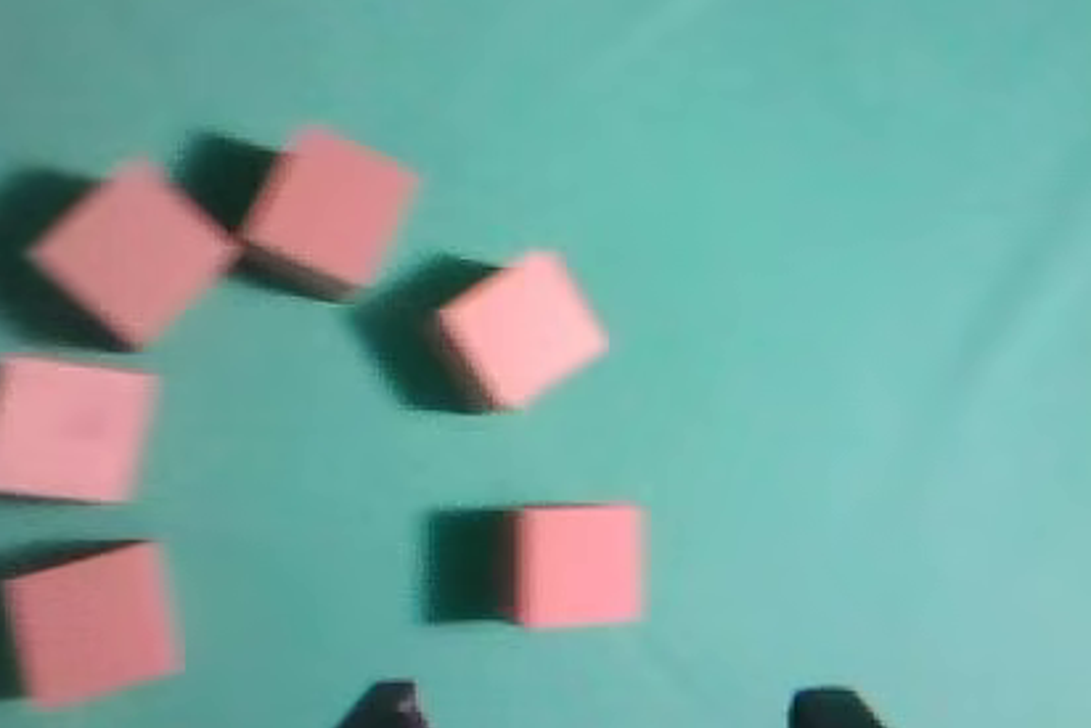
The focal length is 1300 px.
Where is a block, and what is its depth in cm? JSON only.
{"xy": [136, 252], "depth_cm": 29.1}
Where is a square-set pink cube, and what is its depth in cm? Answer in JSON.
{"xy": [64, 424], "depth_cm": 28.5}
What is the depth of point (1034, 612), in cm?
40.4
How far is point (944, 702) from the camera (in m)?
0.391
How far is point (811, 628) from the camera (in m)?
0.377
